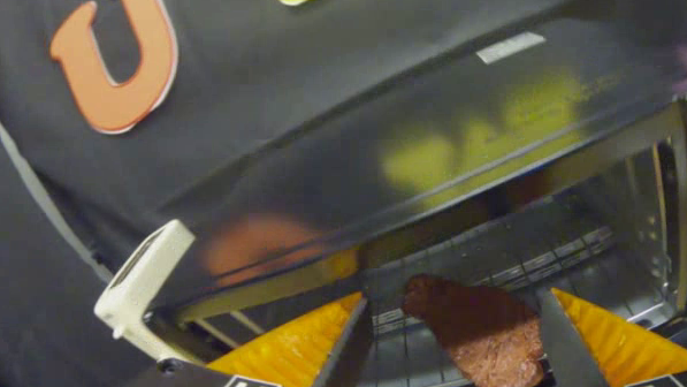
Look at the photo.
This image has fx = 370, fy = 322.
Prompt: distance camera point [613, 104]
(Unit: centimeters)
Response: 9.7

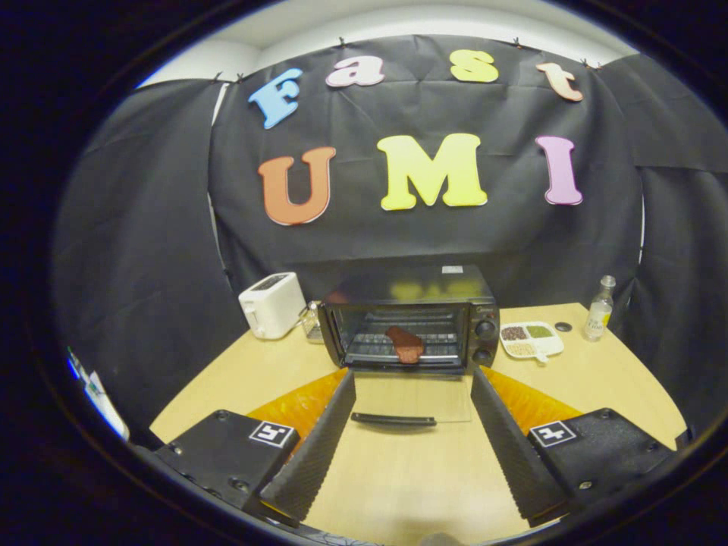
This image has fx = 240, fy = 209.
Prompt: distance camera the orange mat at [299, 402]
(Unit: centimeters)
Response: 10.4

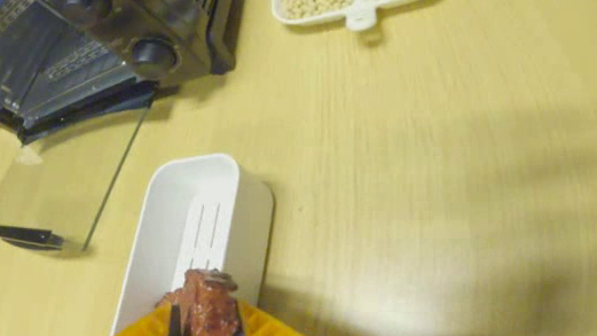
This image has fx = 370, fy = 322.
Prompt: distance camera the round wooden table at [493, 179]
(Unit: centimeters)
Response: 18.2

